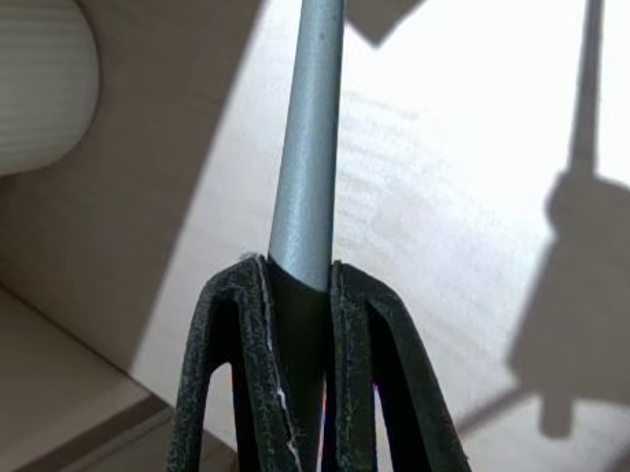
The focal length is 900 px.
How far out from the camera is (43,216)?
428 mm

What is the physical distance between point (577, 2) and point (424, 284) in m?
0.112

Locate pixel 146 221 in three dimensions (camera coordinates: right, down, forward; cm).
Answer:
(-7.7, -0.6, 40.2)

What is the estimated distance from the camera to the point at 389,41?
34.3 centimetres

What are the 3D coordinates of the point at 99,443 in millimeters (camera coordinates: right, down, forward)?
(-97, 93, 388)

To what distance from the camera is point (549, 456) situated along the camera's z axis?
34.4cm

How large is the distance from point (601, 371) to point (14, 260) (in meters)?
0.282

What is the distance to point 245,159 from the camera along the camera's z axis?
375 mm

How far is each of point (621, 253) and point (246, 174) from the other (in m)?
0.148

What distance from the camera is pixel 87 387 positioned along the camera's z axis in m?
0.403

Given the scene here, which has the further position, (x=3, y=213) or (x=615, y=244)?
(x=3, y=213)

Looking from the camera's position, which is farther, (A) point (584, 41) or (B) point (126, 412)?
(B) point (126, 412)

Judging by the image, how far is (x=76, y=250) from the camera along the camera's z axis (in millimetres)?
423

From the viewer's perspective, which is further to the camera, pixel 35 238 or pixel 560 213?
pixel 35 238

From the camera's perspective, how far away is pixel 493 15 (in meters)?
0.328

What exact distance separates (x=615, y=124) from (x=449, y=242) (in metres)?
0.070

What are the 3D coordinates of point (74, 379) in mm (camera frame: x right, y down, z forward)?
(-113, 67, 404)

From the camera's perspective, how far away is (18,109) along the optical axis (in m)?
0.351

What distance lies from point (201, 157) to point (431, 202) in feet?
0.335

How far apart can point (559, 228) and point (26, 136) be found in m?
0.213

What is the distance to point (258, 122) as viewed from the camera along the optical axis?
1.212 ft
